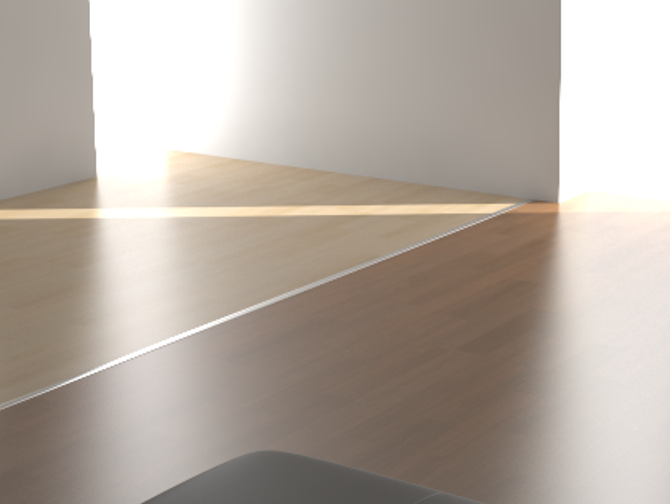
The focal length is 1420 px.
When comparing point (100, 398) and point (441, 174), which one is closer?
point (100, 398)

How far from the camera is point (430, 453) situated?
356 cm

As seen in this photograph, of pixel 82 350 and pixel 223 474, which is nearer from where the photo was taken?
pixel 223 474

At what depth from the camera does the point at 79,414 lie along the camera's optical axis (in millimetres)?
3828

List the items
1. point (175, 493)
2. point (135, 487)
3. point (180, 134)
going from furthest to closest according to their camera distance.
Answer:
point (180, 134) > point (135, 487) > point (175, 493)

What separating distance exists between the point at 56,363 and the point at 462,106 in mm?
2711

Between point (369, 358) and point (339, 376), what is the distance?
0.17 m

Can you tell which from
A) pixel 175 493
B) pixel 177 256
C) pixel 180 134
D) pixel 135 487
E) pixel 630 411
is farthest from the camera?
pixel 180 134

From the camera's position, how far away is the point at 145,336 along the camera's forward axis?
4.46 m

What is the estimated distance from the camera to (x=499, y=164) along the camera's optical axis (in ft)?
20.6

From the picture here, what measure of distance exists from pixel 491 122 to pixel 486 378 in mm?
2394

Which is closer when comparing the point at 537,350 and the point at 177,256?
the point at 537,350

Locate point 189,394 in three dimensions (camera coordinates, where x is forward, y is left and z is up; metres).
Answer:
(3.97, 0.40, -0.39)

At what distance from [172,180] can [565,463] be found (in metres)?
3.57

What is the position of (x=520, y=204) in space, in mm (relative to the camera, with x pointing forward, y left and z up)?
(6129, -794, 205)

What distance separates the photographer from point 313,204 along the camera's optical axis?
20.3 feet

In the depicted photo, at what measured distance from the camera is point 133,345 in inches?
172

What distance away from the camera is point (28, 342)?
174 inches

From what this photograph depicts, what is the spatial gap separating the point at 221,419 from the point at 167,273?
4.73 ft

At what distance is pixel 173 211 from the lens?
6.10 meters

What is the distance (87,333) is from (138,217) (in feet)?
5.07

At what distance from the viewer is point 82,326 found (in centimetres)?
456

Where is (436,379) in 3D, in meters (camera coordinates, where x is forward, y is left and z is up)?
(4.06, -0.29, -0.36)
